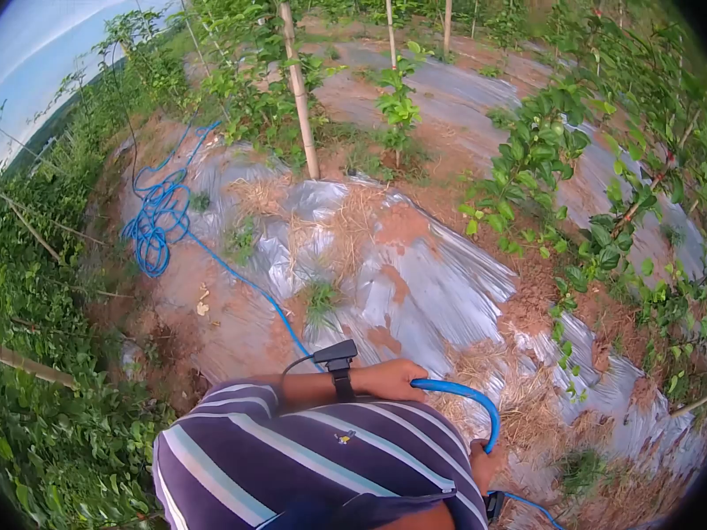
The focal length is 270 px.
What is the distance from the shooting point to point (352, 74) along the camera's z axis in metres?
2.148

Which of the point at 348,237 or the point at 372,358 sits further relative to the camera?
the point at 348,237

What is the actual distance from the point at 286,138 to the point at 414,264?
131.1 centimetres

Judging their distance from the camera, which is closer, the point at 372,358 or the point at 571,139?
the point at 571,139

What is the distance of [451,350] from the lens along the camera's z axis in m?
1.227

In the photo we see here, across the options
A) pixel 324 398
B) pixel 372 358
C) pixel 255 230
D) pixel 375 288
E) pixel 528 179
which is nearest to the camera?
pixel 324 398

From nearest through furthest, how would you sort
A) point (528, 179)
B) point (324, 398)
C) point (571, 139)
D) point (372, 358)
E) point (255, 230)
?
point (324, 398), point (571, 139), point (528, 179), point (372, 358), point (255, 230)

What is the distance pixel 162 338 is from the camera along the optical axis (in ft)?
4.913

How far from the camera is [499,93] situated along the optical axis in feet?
6.417

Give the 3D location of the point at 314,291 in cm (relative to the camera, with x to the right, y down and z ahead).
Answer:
(-20.7, 14.1, 145.8)

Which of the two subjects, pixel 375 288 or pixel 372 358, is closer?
pixel 372 358

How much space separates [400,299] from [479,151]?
1.231 m

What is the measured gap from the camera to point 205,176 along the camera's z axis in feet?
6.464

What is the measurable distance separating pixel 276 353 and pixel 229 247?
76.5 centimetres

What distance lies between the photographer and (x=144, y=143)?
2.652 metres

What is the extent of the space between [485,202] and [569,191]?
920mm

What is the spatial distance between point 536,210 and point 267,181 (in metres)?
1.834

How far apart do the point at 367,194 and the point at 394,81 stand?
0.703m

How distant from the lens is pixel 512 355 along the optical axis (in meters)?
1.163

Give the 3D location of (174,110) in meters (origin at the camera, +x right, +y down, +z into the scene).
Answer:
(-2.579, -2.219, 2.839)

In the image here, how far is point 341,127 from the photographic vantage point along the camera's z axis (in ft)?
6.083

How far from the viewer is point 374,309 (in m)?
1.390

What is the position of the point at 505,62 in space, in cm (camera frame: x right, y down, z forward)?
(161.0, -205.6, 189.6)
